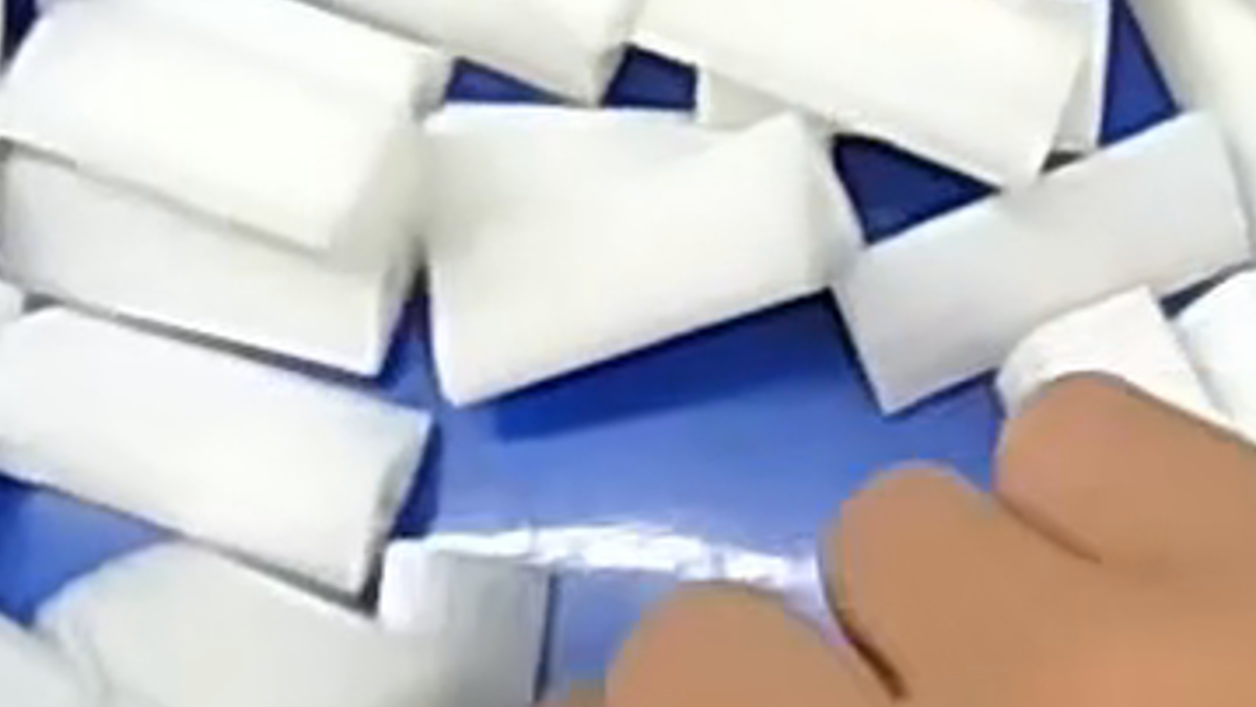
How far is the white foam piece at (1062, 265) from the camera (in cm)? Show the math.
Endpoints: (851, 347), (1236, 180)
Physical size: about 4.7 cm
Size in the image = sqrt((1236 - 851)^2 + (347 - 180)^2) = 420 px
Focal length: about 2670 px
Distance = focal length * physical size / size in the image = 2670 * 4.7 / 420 = 29.9 cm
